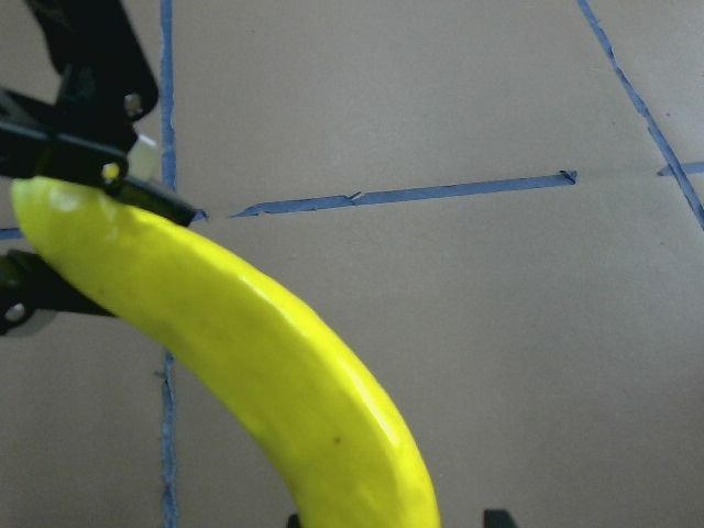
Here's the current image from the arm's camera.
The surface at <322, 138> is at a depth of 39.3 cm.
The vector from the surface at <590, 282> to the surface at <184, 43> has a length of 37.3 cm.
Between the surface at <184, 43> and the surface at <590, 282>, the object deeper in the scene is the surface at <184, 43>.
